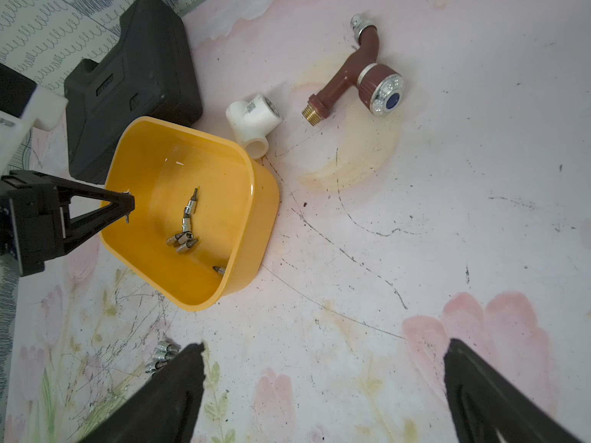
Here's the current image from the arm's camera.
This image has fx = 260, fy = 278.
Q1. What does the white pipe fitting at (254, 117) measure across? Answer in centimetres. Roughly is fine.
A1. Approximately 6 cm

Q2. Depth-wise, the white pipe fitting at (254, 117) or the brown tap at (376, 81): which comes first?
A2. The brown tap

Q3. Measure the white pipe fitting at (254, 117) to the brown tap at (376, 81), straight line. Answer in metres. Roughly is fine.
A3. Approximately 0.14 m

